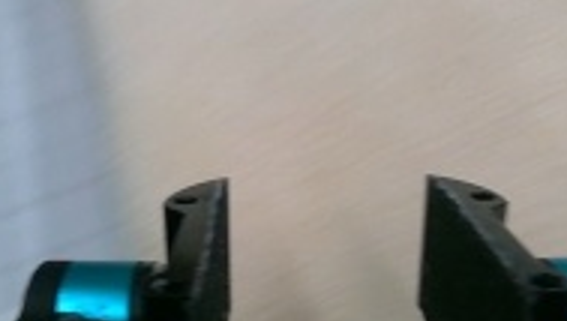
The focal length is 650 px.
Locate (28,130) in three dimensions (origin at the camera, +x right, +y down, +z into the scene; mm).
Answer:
(-80, -9, 202)

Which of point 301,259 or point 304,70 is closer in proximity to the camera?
point 301,259

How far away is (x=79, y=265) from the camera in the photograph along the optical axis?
0.083 metres

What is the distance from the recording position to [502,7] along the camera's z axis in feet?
0.684

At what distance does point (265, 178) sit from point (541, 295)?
11.1 cm

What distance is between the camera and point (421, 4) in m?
0.216

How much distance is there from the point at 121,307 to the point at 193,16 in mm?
169

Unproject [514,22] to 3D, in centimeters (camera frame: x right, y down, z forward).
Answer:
(7.0, -4.1, 20.3)

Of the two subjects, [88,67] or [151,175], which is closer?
[151,175]

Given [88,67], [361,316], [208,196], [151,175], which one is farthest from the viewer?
[88,67]

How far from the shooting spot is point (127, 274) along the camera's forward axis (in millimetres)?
80

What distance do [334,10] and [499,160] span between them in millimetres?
82

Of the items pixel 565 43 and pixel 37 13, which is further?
pixel 37 13

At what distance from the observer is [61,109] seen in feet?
0.678

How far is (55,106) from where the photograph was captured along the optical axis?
0.681 feet

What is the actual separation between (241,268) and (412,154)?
0.179 ft

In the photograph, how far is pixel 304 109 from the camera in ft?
0.629

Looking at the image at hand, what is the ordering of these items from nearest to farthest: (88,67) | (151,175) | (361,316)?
(361,316) → (151,175) → (88,67)

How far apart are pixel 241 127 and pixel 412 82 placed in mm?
51

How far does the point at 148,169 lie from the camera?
7.23 inches

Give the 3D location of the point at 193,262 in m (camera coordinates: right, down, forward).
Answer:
(-0.011, 0.013, 0.079)

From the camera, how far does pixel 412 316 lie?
142 mm

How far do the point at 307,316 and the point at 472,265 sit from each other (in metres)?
0.068
